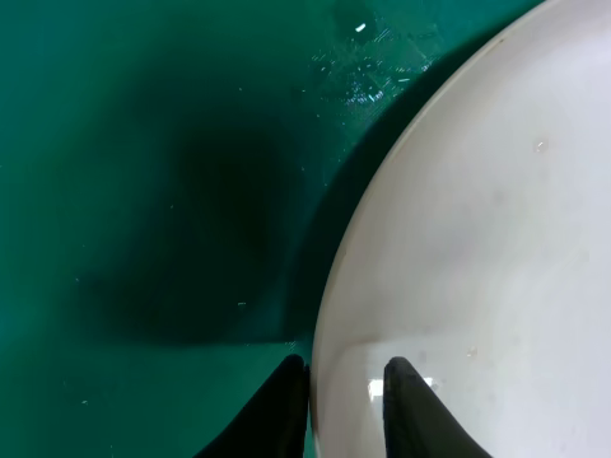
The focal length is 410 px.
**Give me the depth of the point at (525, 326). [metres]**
Approximately 0.107 metres.

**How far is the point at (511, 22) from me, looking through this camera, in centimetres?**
Approximately 9.2 centimetres.

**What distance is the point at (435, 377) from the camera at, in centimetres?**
Approximately 10.6 centimetres.

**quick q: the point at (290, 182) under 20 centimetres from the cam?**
Yes.

